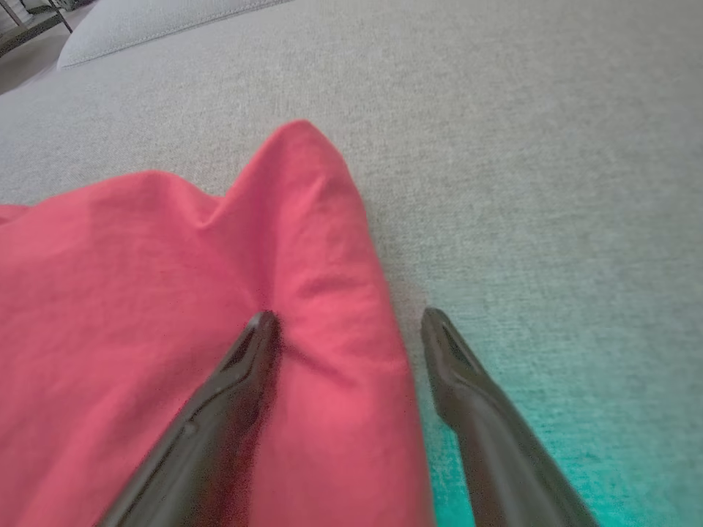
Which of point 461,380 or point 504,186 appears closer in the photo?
point 461,380

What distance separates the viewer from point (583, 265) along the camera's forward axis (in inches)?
4.06

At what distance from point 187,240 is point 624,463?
127 millimetres

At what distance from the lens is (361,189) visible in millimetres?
132

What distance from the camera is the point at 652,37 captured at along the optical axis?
0.525 ft

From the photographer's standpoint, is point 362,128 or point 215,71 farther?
point 215,71

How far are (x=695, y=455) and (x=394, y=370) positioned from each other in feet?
0.231

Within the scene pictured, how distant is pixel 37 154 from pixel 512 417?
0.258 m

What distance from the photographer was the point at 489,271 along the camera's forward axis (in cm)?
10.7

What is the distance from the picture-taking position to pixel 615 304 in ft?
0.315

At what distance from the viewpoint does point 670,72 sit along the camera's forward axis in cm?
14.4

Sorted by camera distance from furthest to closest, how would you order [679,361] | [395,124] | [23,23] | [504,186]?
[23,23] → [395,124] → [504,186] → [679,361]

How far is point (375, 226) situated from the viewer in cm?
12.2

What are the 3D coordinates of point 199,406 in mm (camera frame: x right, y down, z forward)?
(-31, 30, 72)

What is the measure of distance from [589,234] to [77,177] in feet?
0.701

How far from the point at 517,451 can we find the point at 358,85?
15.9cm

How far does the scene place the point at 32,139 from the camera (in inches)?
8.23

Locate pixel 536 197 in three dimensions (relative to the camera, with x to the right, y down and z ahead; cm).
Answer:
(5.9, -2.1, 11.8)

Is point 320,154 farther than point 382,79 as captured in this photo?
No

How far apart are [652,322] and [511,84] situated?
0.351 feet

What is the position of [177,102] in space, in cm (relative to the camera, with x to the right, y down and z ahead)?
(-9.2, -8.5, 19.4)

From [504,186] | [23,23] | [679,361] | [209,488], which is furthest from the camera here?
[23,23]

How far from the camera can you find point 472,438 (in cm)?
7.0
